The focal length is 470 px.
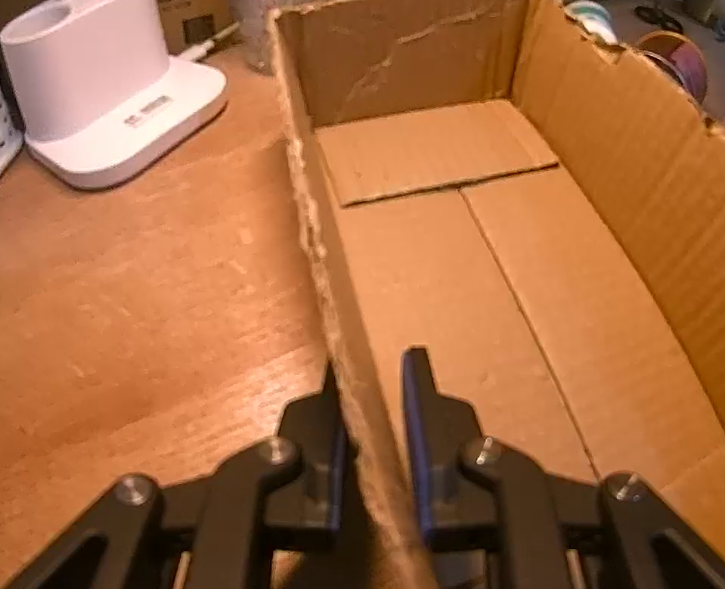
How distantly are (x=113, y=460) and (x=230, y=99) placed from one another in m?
0.189

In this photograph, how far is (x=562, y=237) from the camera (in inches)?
6.72

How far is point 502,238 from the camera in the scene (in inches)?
6.74

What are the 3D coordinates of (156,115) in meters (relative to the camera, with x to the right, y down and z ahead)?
(-0.103, -0.086, 0.201)

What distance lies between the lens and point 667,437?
12.3cm

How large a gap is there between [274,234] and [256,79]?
124mm

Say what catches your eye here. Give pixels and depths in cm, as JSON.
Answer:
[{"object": "cardboard box", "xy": [640, 153], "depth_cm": 14.3}]

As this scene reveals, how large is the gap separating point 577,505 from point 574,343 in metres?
0.085

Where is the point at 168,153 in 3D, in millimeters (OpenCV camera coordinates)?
(-93, -66, 201)

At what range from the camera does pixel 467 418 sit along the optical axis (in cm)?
9.2

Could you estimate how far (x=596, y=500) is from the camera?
0.070 m

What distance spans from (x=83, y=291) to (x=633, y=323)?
0.205 metres

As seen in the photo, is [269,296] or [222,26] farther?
[222,26]

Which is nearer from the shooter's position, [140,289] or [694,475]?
[694,475]

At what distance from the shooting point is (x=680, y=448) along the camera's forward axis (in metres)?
0.120

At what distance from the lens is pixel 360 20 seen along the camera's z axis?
0.567 feet

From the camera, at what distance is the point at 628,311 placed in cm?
15.1

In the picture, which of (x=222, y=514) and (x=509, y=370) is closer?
(x=222, y=514)
